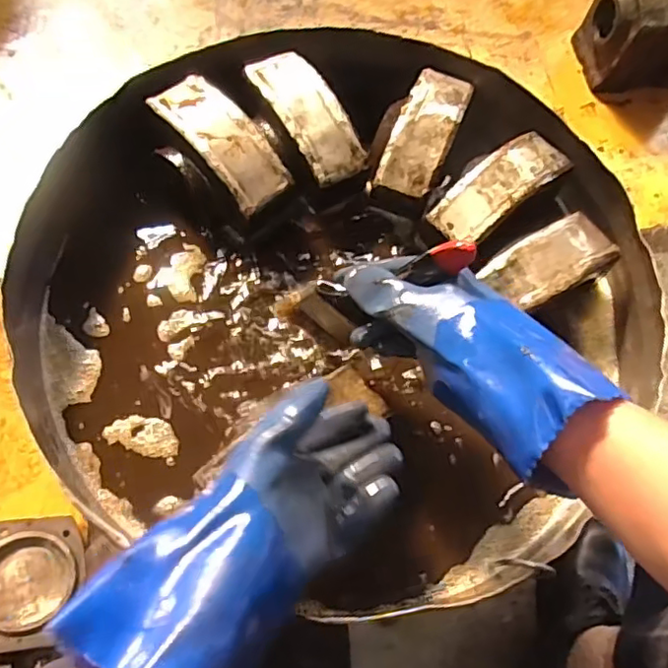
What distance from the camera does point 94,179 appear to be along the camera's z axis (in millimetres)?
600

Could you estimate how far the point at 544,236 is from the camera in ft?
1.885

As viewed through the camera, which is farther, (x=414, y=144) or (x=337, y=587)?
(x=414, y=144)

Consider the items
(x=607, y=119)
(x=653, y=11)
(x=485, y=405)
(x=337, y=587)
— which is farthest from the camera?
(x=607, y=119)

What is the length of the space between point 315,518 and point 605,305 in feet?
1.393

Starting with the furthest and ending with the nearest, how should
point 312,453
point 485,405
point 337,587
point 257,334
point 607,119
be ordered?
1. point 607,119
2. point 257,334
3. point 337,587
4. point 312,453
5. point 485,405

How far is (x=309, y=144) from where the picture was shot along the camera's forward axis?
611mm

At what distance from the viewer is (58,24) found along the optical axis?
4.042 feet

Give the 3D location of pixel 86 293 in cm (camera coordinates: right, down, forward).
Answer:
(-24.9, -4.1, 60.5)

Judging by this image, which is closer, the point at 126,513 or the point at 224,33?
the point at 126,513

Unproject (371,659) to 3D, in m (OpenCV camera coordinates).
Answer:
(0.049, 0.422, 0.776)

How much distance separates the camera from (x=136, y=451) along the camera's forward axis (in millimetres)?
545

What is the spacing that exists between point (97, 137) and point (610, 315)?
1.815 ft

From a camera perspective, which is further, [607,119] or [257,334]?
[607,119]

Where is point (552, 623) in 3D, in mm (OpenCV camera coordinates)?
(272, 360, 749)

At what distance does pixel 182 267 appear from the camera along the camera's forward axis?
620 millimetres

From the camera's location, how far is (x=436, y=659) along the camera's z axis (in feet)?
2.569

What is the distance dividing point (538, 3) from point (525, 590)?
1.224 metres

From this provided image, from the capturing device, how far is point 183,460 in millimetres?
545

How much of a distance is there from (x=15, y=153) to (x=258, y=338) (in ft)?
2.595

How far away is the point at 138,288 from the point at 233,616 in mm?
385

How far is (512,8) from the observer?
134.6 cm

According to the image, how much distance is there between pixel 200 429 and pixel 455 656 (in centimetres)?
49.3
